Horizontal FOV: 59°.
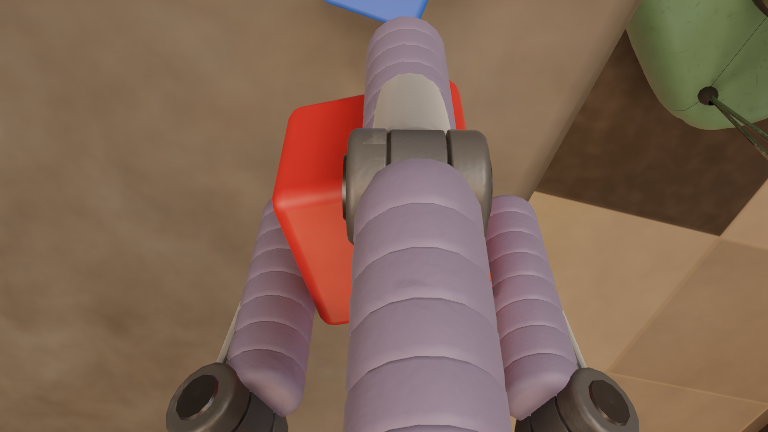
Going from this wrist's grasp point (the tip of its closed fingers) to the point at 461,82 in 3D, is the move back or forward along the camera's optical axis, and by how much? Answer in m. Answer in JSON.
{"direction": "forward", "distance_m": 0.139}

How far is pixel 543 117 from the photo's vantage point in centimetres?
28.0

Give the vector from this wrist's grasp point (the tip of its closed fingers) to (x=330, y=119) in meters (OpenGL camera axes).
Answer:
(-0.013, 0.015, 0.008)

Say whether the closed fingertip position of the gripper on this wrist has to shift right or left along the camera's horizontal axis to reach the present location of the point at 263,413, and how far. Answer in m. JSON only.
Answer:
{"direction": "left", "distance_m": 0.023}

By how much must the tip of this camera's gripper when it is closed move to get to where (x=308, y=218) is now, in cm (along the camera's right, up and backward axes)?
(-1.6, -0.3, 2.1)

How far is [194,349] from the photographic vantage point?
0.379 metres

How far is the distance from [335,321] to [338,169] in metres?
0.032

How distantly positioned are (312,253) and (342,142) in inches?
0.77

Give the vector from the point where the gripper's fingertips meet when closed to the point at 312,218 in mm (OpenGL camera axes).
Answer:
(-15, -3, 21)

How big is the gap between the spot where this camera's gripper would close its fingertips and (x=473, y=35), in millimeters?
145

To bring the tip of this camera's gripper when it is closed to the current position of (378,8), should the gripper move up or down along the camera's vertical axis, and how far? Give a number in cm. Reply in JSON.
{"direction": "up", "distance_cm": 6.4}

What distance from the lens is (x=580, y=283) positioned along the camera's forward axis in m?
1.564

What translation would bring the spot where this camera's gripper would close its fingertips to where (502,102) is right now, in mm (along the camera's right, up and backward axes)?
(44, 43, -144)

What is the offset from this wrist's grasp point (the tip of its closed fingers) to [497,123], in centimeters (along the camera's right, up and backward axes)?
(4.4, 3.6, -15.1)

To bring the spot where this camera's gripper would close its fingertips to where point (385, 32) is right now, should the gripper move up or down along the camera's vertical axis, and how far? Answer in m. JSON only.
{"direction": "up", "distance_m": 0.029}

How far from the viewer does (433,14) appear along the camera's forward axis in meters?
0.251

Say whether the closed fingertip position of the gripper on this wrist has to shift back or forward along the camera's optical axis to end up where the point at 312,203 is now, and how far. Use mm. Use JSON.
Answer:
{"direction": "back", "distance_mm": 22}

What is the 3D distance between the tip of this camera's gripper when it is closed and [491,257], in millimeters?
21

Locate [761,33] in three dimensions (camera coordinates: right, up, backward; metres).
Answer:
(0.527, 0.255, -0.951)
